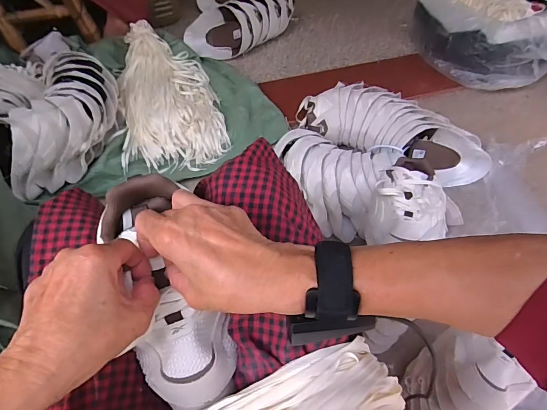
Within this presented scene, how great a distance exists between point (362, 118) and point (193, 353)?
0.71 meters

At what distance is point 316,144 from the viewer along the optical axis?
2.767ft

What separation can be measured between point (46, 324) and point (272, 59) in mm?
1135

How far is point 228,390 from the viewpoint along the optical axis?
0.34m

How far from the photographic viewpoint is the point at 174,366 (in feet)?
1.05

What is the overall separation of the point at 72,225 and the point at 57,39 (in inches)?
42.40

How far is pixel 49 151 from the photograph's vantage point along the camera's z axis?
2.700 feet

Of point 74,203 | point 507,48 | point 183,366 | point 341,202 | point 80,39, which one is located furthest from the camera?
point 80,39

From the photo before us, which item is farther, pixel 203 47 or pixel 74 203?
pixel 203 47

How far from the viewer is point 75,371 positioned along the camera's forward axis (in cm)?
23.3

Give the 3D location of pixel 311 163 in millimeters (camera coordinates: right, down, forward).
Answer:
(84, -89, 809)

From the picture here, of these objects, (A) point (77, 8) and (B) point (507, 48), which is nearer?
(B) point (507, 48)

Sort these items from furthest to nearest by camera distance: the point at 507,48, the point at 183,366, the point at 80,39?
the point at 80,39, the point at 507,48, the point at 183,366

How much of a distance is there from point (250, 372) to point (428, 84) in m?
1.01

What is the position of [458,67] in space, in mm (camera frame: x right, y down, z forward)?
(519, -382, 1041)

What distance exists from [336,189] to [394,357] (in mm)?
352

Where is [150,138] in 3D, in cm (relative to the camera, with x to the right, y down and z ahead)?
(-31.7, -16.9, 95.3)

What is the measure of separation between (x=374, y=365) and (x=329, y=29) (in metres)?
1.26

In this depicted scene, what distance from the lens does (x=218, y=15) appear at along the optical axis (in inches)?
46.79

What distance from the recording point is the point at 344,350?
0.33 m

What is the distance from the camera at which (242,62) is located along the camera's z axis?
1.21 m

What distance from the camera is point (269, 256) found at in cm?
25.9
